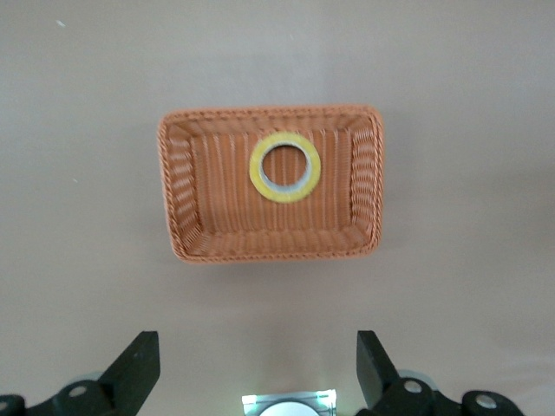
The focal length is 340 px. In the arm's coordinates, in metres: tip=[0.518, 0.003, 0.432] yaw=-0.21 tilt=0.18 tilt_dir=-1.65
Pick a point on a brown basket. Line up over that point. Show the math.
Brown basket: pixel (222, 221)
Going straight down, the gripper lands at: (267, 186)
Error right in the picture ≈ -0.083 m
Error up in the picture ≈ -0.068 m
Picture right, in the arm's axes = (cos(yaw), sin(yaw)) = (cos(-0.21), sin(-0.21)) = (0.978, -0.208)
Picture up, in the arm's axes = (-sin(yaw), cos(yaw)) = (0.208, 0.978)
Move = error right × picture right + error up × picture up = -0.083 × (0.978, -0.208) + (-0.068) × (0.208, 0.978) = (-0.095, -0.049) m
New position = tip + move = (0.518, 0.003) + (-0.095, -0.049) = (0.423, -0.046) m
Length of the move = √((-0.095)² + (-0.049)²) = 0.107 m
Lined up before moving (within 0.02 m)? 0.107 ≥ 0.02, so no
